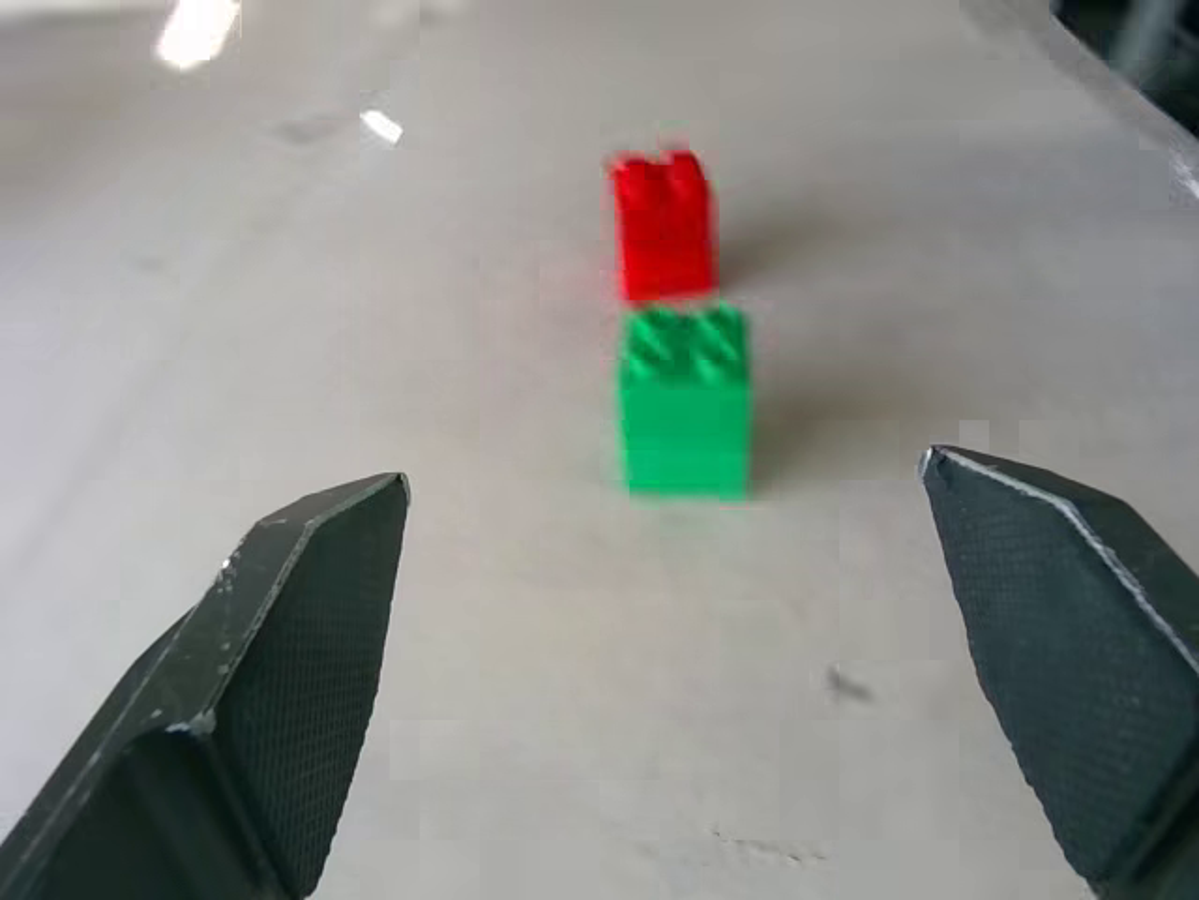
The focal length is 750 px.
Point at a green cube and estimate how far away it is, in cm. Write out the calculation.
Pixel: (684, 360)
Opposite edges: (684, 314), (684, 494)
Apparent span = 494 − 314 = 180 px
Physical span ≈ 4.5 cm
Distance from the camera = focal length × physical span / apparent span = 750 × 4.5 / 180 = 18.8 cm
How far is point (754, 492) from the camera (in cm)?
18.5
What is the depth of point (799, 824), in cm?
13.1
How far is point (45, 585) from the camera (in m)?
0.182
